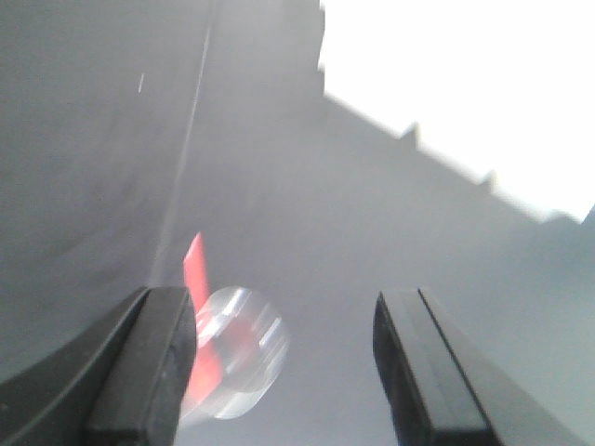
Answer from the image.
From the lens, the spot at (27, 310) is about 27.5 cm away.
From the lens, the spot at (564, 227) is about 65.4 cm away.
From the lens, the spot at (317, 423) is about 34.7 cm away.
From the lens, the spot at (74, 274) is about 29.9 cm away.
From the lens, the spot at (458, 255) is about 55.6 cm away.
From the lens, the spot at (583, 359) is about 60.5 cm away.
